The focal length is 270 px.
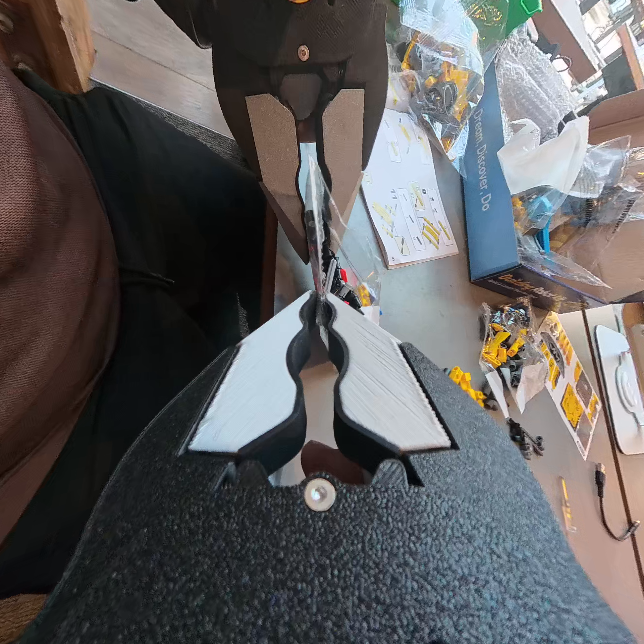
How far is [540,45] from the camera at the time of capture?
0.593m

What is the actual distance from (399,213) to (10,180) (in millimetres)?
285

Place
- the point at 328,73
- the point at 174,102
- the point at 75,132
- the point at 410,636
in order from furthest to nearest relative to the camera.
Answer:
the point at 174,102 > the point at 75,132 > the point at 328,73 > the point at 410,636

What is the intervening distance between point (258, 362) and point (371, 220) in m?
0.224

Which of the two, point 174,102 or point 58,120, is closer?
point 58,120

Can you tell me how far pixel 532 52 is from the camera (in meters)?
0.363

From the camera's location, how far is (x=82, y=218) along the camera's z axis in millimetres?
178

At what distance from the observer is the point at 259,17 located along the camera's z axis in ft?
0.415

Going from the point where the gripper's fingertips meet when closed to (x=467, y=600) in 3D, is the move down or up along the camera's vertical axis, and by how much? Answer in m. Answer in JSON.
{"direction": "down", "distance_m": 0.055}

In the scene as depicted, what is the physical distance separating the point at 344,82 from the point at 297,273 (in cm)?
11.9

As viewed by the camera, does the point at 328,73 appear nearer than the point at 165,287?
Yes

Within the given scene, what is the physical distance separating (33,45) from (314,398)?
3.519 feet

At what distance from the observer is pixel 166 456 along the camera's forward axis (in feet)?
0.203

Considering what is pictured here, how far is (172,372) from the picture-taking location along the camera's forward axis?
246 millimetres

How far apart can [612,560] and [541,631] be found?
57.4 centimetres

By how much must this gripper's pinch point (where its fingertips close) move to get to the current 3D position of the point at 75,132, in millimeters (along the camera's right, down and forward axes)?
(-217, -153, 86)

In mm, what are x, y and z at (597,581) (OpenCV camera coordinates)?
(347, 328, 341)

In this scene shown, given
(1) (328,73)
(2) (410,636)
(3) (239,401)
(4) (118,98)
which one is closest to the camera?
(2) (410,636)

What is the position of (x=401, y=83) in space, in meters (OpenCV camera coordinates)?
(0.089, -0.265, 0.299)

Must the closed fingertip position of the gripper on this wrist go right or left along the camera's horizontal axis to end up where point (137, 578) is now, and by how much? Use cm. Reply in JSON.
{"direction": "left", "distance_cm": 2.8}

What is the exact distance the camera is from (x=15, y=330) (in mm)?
131

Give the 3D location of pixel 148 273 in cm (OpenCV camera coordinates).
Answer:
(-16.8, -4.7, 26.2)

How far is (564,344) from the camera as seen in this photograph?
42.9 centimetres

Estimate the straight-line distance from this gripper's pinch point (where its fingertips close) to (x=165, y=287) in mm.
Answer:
207

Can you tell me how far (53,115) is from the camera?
203 millimetres

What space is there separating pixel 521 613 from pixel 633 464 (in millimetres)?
701

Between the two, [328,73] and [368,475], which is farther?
[328,73]
